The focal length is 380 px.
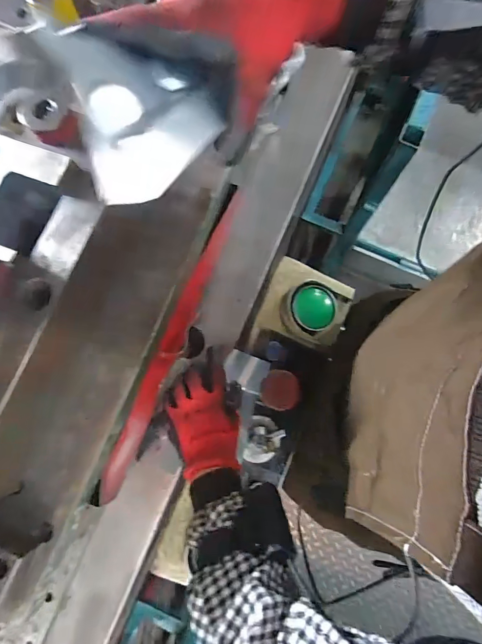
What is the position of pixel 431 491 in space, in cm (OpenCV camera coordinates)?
(11.1, 9.9, 22.3)

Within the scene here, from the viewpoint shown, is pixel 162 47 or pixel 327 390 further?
pixel 327 390

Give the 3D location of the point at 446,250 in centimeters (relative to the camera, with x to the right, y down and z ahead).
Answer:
(62.8, -21.9, 116.9)

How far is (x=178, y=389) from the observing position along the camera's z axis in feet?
1.70

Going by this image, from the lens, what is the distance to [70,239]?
1.165ft

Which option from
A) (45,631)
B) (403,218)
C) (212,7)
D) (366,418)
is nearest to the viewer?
(212,7)

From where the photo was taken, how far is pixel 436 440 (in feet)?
0.74

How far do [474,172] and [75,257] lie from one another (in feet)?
3.78

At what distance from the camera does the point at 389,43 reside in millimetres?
281

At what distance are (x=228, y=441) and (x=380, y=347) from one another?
223 mm

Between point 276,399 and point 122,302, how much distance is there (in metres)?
0.27

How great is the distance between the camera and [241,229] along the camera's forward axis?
587 mm

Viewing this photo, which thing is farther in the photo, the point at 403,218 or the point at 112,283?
the point at 403,218

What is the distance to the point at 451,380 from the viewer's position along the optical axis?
0.749 feet

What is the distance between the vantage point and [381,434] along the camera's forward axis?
0.31 meters

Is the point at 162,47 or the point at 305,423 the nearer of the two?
the point at 162,47

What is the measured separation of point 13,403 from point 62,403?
0.04m

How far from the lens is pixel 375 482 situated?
11.27 inches

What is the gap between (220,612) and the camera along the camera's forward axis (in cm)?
31.6

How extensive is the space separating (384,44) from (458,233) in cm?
102.9

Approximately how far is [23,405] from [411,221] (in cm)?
102.1

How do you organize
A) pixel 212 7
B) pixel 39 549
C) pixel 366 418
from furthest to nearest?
pixel 39 549
pixel 366 418
pixel 212 7

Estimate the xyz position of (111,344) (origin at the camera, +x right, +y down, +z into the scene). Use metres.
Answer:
(-0.147, 0.025, 0.436)
